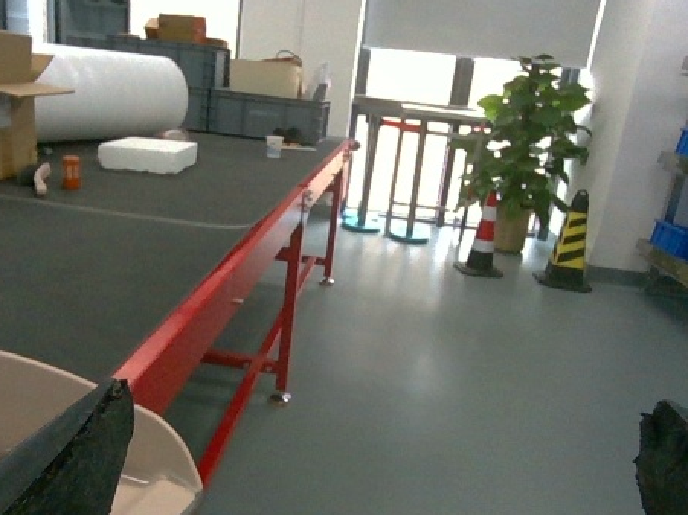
The spot at [41, 348] sits 76.4 centimeters from the camera.
The 3D distance between the spot at [40, 194] and the spot at [41, 348] comes to 87.4 centimeters.
The estimated depth of the spot at [40, 194] from the camera is 150.2 centimeters.
In camera coordinates, the spot at [147, 182] has a depth of 180.2 centimeters.
